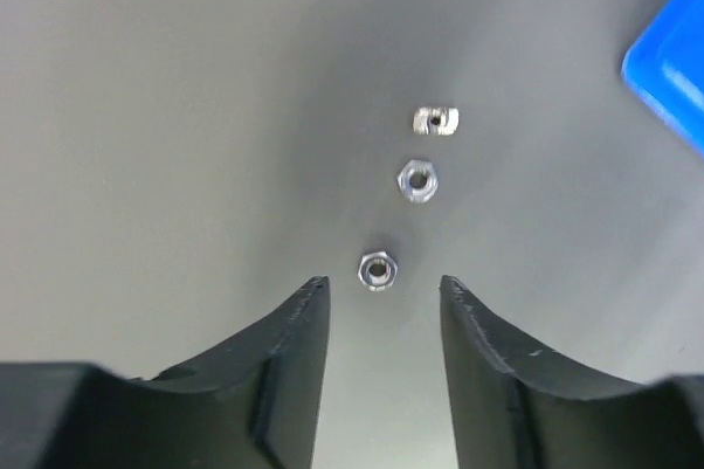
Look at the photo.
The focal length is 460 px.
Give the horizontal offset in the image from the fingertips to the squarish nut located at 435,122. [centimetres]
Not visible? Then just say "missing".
1.8 cm right.
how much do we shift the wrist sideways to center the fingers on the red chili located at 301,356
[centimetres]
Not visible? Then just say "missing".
missing
